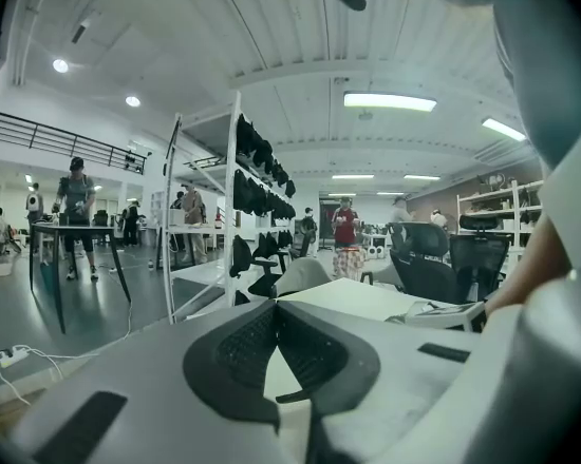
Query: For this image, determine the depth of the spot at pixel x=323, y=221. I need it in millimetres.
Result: Depth: 5135 millimetres.
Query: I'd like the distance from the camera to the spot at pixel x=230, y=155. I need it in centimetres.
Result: Its depth is about 88.0 centimetres.
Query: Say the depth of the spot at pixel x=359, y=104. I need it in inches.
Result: Roughly 62.2 inches.
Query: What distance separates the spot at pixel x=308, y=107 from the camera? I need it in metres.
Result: 2.130 metres from the camera.
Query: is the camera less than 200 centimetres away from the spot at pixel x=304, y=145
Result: No.
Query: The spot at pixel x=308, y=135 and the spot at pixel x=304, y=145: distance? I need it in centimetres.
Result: Straight line: 31.0 centimetres.
